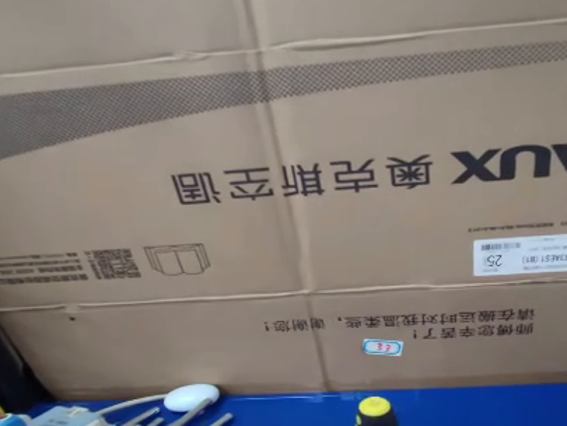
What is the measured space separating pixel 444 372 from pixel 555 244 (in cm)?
22.3

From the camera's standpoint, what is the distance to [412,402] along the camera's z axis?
47.5cm

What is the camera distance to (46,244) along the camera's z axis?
0.510 m

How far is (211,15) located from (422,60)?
6.58 inches

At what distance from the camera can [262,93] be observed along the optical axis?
1.399ft

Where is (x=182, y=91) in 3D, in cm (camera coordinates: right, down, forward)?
(-7.6, -12.4, 44.2)

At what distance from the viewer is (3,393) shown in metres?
0.550

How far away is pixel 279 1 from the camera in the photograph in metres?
0.409

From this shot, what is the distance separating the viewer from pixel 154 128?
0.455 m

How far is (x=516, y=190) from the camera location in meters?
0.385

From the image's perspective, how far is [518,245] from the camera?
0.396 meters

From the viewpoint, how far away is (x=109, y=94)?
1.502 ft

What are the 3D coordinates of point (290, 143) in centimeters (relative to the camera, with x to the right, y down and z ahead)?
(1.0, -7.4, 42.8)

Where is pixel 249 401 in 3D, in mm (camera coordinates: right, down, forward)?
(-43, 282, 481)
